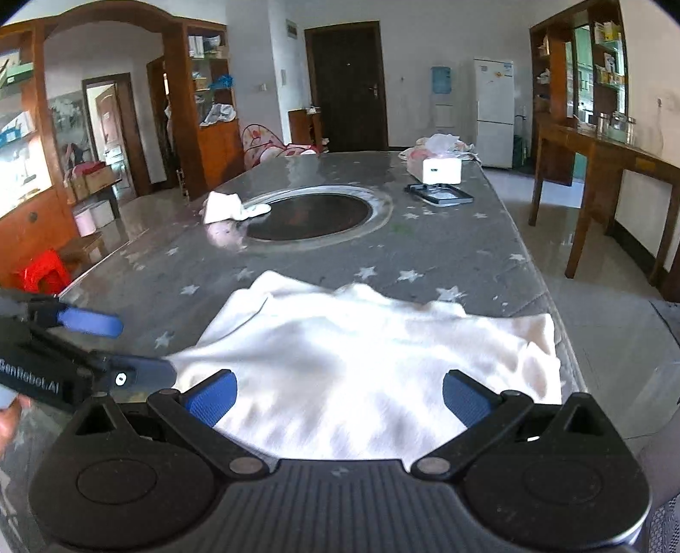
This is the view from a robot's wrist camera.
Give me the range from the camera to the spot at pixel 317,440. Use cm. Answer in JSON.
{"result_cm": 15.2}
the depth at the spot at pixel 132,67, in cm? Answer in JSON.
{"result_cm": 322.7}
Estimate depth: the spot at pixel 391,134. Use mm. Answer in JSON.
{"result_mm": 4067}
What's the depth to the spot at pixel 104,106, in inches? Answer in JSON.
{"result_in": 128.6}
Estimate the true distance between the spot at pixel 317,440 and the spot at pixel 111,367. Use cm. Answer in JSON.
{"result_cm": 11.3}
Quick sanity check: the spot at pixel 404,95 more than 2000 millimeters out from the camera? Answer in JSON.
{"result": true}
